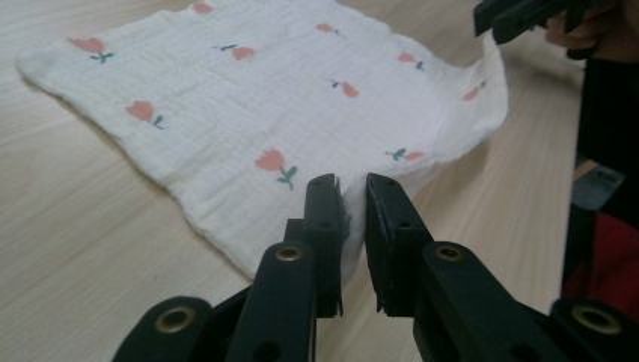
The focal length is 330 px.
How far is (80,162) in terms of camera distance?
16.2cm

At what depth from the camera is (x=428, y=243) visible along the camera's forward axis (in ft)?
0.237

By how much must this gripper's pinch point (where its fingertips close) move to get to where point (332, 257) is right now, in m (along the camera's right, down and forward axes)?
(-0.007, 0.010, -0.038)

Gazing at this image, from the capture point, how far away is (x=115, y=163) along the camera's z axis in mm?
166

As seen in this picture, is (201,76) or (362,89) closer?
(201,76)

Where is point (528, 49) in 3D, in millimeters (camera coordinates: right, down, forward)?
(256, -162, 398)

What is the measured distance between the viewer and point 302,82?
0.246 m

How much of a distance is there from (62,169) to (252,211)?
0.094 m

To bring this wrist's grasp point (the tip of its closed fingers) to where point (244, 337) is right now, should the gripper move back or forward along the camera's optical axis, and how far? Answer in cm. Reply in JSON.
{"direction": "back", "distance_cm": 6.7}

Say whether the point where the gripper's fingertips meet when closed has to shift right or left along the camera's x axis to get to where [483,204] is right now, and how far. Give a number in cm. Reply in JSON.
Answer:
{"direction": "right", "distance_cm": 9.4}

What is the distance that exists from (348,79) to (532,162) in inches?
6.13

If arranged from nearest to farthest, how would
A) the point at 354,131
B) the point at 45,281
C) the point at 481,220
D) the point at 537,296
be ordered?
1. the point at 45,281
2. the point at 537,296
3. the point at 481,220
4. the point at 354,131

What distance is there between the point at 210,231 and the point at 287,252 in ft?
0.318

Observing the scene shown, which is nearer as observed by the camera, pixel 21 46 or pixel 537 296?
pixel 537 296

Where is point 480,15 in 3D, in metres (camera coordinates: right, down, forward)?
(0.143, -0.148, 0.291)

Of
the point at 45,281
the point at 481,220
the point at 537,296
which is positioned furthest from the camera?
the point at 481,220

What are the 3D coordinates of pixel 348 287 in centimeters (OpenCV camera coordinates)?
(1.3, 4.9, 15.2)

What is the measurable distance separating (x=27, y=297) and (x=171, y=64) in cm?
16.3

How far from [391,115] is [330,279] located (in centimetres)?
19.2

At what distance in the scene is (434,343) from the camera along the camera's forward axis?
2.48 inches

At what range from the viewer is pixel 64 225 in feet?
0.464

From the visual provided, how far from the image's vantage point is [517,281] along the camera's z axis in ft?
0.577

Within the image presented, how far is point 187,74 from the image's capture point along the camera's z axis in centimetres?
22.3

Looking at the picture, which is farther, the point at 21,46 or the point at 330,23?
the point at 330,23

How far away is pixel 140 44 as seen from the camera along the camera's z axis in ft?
0.763

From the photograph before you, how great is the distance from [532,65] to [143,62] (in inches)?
15.46

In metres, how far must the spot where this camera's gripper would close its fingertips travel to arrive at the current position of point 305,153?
0.093
